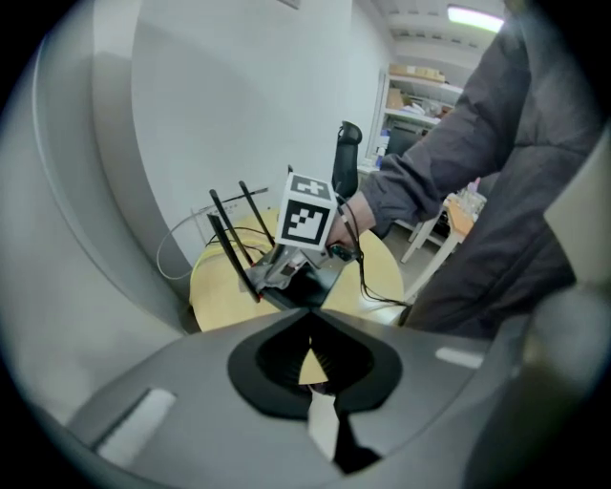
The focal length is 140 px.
Operator: What distance is the router at (307,287) from the camera at (metres)?
Robot: ~0.283 metres
Operator: What distance is the surface at (368,219) from the camera at (metres)?
Robot: ~0.198 metres
Operator: What distance is the surface at (399,206) from the camera at (metres)?
Robot: ~0.175 metres
Operator: What distance is the surface at (379,240) from the camera at (metres)?
Robot: ~0.467 metres
Operator: What distance is the surface at (371,307) from the camera at (metres)?
Robot: ~0.289 metres
Operator: What distance is the surface at (348,304) from the camera at (metres)?
Robot: ~0.294 metres
